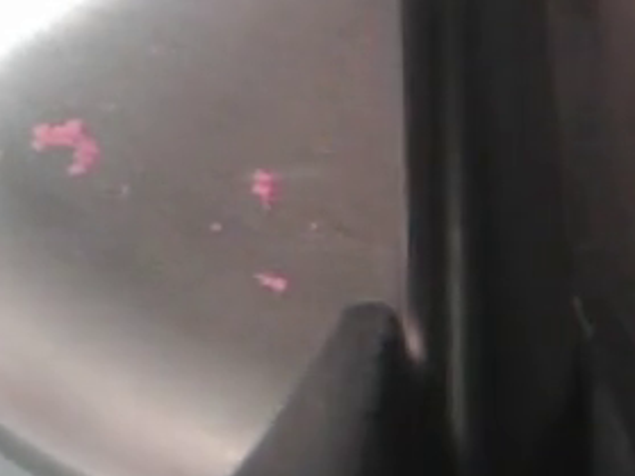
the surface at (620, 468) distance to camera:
9.1 cm
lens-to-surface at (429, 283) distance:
11.2 cm
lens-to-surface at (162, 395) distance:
14.5 cm
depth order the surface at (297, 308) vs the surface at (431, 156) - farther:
the surface at (297, 308)
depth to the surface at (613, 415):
9.7 cm
